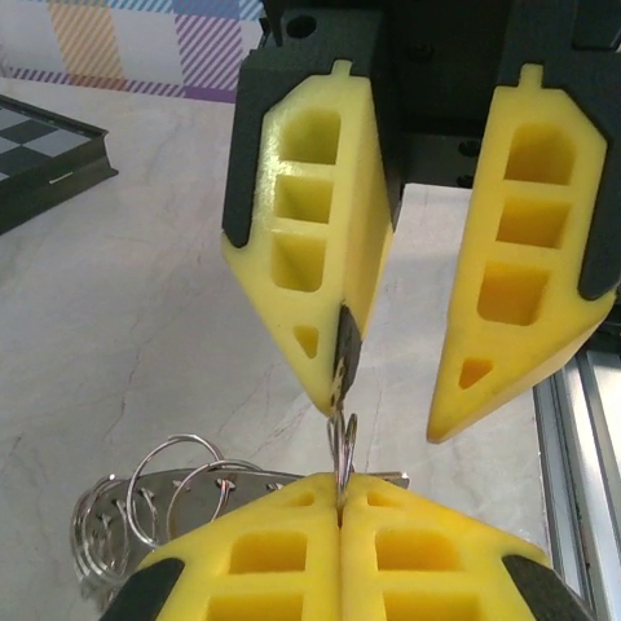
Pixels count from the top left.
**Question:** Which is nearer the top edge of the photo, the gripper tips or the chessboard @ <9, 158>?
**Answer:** The chessboard @ <9, 158>.

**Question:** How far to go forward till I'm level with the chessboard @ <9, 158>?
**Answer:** Roughly 36.0 cm.

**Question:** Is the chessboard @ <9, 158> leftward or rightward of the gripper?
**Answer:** Left.

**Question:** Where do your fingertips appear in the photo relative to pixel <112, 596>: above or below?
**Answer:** Above.

